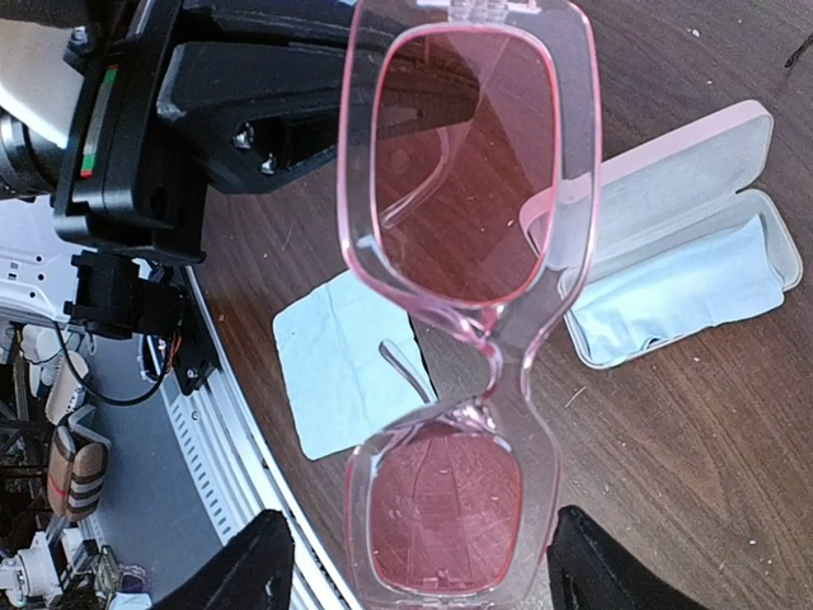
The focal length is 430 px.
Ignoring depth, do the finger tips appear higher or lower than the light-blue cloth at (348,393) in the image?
lower
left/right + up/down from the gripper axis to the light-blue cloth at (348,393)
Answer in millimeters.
left by 54; down by 116
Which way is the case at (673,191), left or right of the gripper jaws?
right
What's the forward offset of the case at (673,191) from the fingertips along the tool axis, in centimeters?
16.2
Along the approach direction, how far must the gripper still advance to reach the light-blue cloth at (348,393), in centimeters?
21.8
